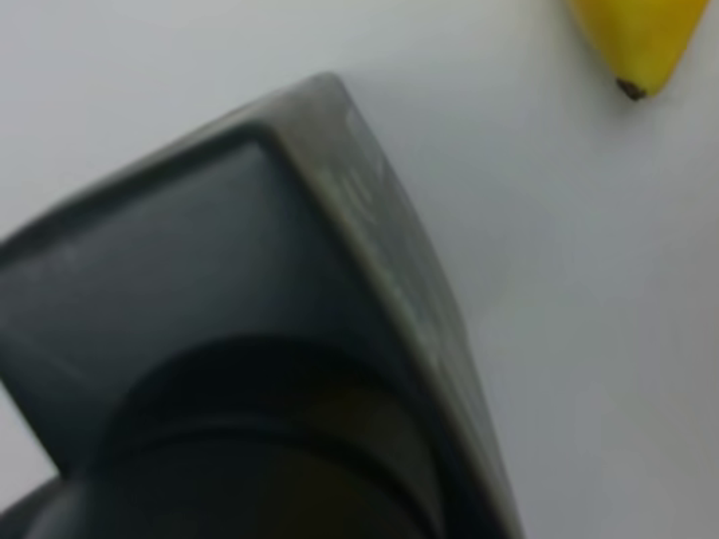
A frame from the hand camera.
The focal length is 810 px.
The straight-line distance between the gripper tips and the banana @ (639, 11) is 8.9 cm.
